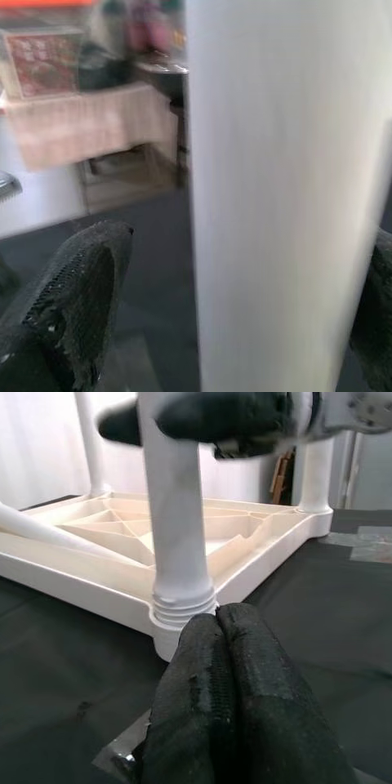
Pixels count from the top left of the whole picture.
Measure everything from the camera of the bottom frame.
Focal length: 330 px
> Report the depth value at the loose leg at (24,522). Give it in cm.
44.2 cm.
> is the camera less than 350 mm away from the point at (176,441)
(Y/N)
Y.
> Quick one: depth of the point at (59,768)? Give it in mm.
175 mm.
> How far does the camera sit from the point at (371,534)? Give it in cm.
51.0 cm.
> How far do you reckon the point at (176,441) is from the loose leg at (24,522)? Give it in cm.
33.5 cm.
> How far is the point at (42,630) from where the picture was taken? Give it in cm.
30.3 cm.
